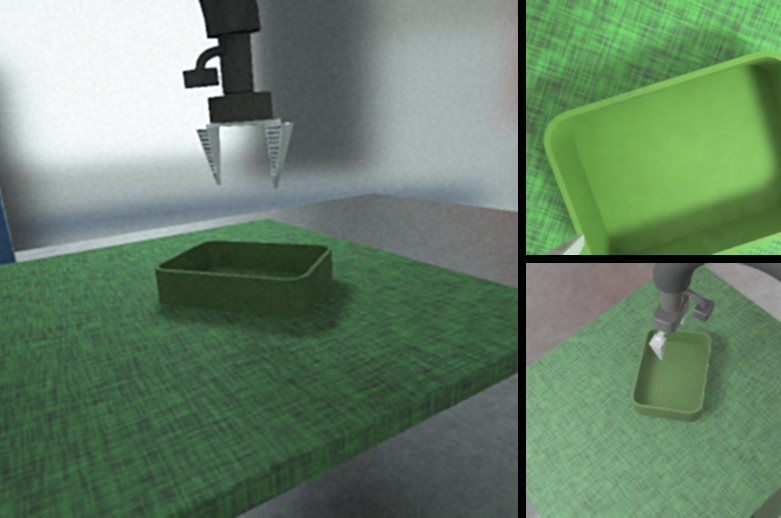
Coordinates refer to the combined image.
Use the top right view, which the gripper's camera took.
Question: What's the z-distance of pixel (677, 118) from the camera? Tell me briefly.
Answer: The photo places pixel (677, 118) at a depth of 29.7 centimeters.

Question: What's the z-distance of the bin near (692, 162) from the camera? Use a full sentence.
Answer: The photo places the bin near (692, 162) at a depth of 30.0 centimeters.

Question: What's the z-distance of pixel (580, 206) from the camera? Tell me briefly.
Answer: The photo places pixel (580, 206) at a depth of 27.6 centimeters.

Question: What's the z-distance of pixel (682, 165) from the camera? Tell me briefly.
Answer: The photo places pixel (682, 165) at a depth of 30.2 centimeters.

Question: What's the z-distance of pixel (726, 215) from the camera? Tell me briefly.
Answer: The photo places pixel (726, 215) at a depth of 30.3 centimeters.

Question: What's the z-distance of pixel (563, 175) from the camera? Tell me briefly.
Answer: The photo places pixel (563, 175) at a depth of 26.4 centimeters.

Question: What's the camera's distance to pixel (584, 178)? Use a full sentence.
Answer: From where the picture was taken, pixel (584, 178) is about 30.6 centimeters away.

